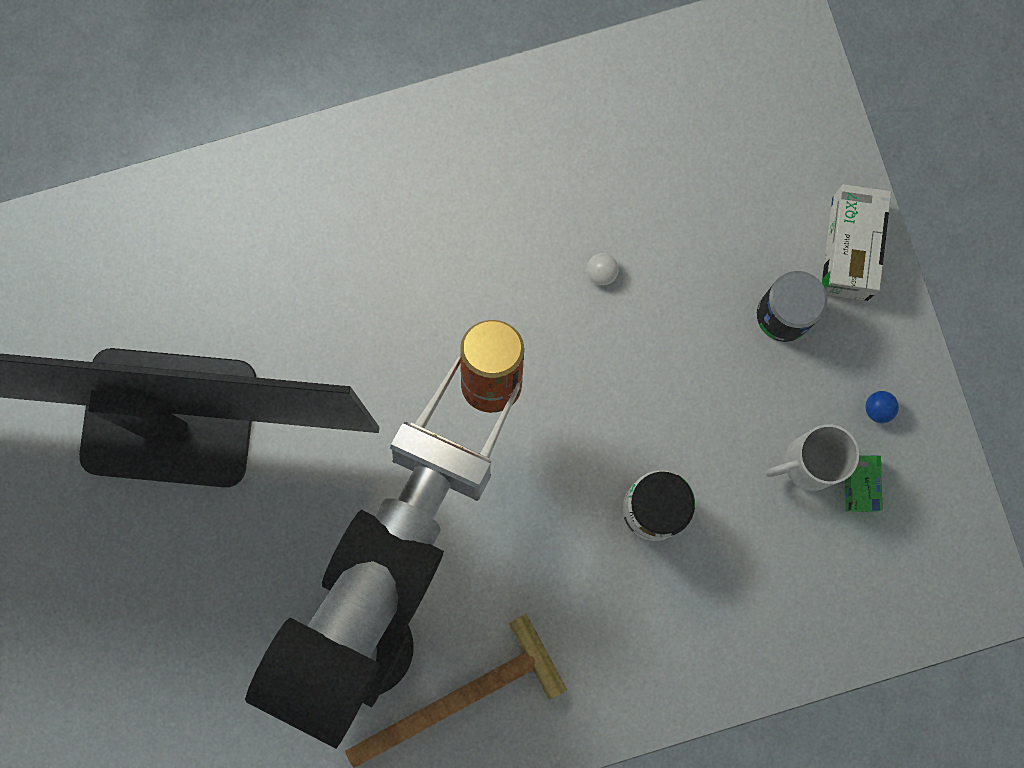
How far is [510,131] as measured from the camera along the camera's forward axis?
82.94 inches

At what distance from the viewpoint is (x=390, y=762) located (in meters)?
1.984

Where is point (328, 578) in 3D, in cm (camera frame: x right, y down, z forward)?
(-20.1, 21.3, 169.4)

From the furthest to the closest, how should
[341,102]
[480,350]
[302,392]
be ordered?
[341,102], [480,350], [302,392]

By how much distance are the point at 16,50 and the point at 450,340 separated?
4.452 feet

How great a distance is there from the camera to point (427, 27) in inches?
116.04

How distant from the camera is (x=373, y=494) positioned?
2.034 meters

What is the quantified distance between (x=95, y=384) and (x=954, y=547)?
1.107 metres

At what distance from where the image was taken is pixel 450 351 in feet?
6.766

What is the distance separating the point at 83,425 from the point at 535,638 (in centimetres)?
65.7

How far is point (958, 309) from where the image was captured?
286.7cm

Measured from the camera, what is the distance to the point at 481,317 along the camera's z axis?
6.788 ft

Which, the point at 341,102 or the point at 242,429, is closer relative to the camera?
the point at 242,429

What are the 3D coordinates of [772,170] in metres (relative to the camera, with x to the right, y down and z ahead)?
(0.354, -0.290, 2.099)

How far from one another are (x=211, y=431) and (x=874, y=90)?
153.3 cm

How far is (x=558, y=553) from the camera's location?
2023mm

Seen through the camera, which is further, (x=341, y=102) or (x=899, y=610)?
(x=341, y=102)
